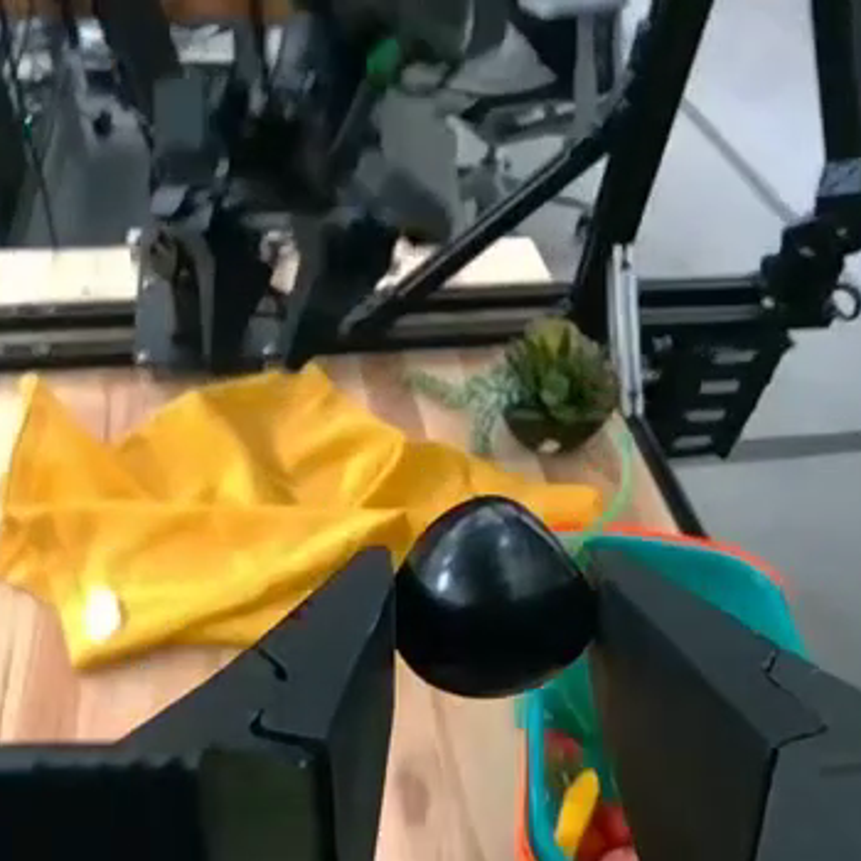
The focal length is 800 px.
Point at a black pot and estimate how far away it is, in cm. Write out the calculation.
Pixel: (549, 434)
Endpoints: (508, 427), (591, 437)
Size in the image = √((591 - 508)² + (437 - 427)²) = 84 px
Actual size ≈ 6.9 cm
Depth = focal length · actual size / size in the image = 800 · 6.9 / 84 = 65.7 cm
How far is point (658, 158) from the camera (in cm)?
66.5
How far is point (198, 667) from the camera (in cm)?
52.3
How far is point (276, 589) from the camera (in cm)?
54.6
